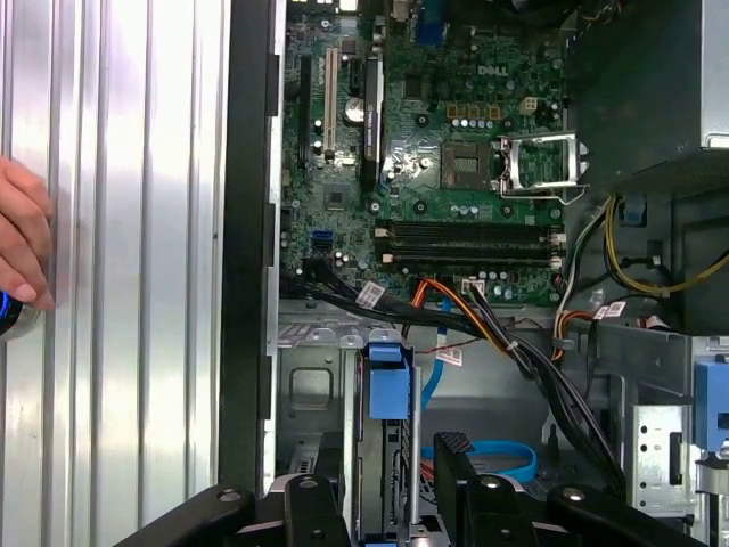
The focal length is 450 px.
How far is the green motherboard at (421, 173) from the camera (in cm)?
38.9
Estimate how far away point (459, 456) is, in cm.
13.8
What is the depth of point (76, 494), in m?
0.383
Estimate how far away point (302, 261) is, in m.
0.369
